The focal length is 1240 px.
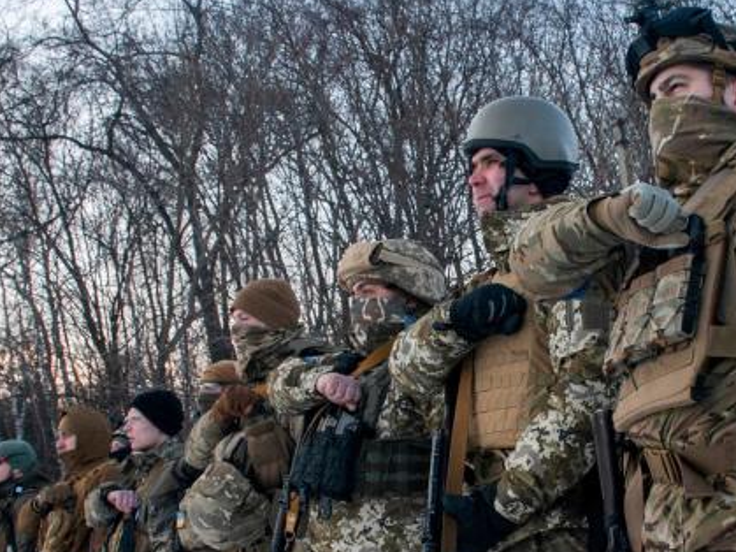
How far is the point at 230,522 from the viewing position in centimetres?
595

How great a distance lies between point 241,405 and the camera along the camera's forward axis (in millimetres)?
6353

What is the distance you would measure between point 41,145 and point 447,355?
20.1 meters

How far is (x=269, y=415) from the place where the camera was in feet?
20.6

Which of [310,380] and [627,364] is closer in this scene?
[627,364]

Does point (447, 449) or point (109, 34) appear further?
point (109, 34)

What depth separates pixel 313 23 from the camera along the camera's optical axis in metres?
18.2

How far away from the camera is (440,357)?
14.2ft

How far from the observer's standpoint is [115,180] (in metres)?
22.2

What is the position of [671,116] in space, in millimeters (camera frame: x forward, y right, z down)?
(3161, 784, -415)

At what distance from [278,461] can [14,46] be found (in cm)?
1743

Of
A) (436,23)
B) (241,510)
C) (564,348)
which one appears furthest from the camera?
(436,23)

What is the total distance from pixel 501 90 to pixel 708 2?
10.0ft

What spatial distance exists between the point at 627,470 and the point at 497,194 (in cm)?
159

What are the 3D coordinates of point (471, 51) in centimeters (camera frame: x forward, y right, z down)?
(1756, 147, -313)

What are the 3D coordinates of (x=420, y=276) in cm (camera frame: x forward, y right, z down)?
(535, 23, 0)

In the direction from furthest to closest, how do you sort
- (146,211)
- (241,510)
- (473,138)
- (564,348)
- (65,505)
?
1. (146,211)
2. (65,505)
3. (241,510)
4. (473,138)
5. (564,348)

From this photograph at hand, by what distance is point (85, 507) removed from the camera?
26.4 ft

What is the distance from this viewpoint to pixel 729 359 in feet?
9.02

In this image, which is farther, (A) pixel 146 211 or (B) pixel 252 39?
(A) pixel 146 211

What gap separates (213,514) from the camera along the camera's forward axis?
19.5ft

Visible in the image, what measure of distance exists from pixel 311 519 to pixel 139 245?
1954 cm

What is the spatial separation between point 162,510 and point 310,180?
11449mm
